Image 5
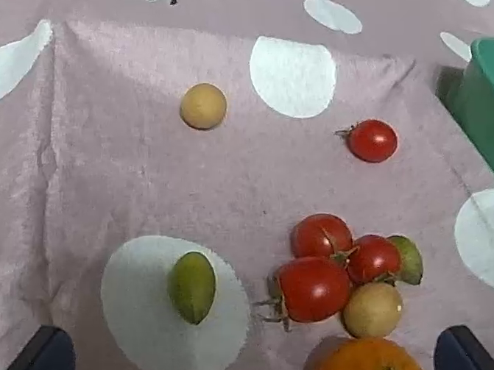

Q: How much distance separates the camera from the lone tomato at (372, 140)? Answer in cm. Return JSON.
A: {"estimate_cm": 28.3}
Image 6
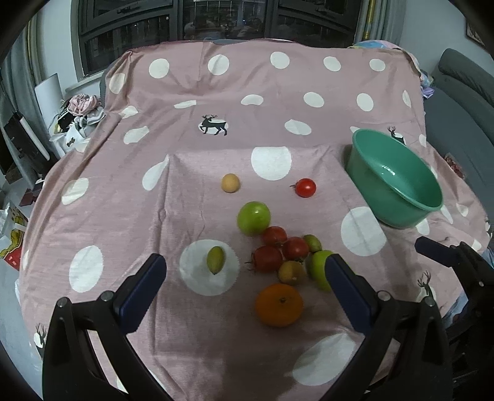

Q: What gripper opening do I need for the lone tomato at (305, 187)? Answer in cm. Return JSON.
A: {"estimate_cm": 3.2}
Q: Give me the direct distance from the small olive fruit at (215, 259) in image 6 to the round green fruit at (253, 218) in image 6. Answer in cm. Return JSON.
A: {"estimate_cm": 6.0}
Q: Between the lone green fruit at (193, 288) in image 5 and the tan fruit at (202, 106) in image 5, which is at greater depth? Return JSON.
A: {"estimate": "tan fruit"}
